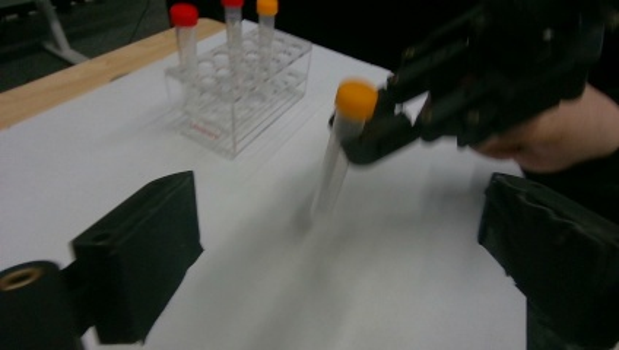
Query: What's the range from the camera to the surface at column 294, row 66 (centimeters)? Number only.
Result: 38
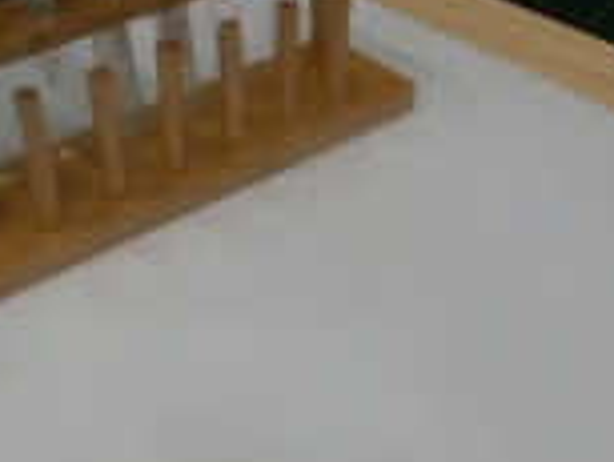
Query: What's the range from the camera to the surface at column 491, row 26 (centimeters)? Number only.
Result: 57
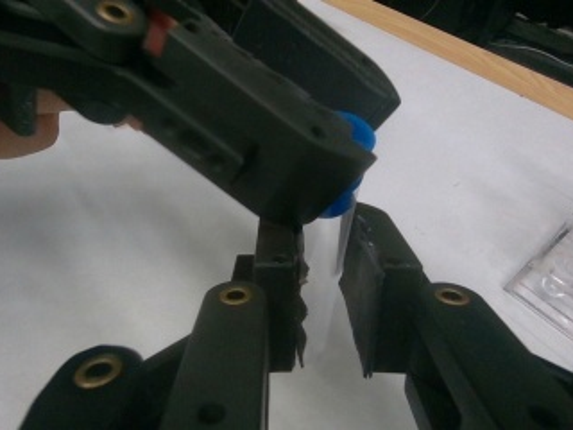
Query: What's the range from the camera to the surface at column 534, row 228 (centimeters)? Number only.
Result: 27
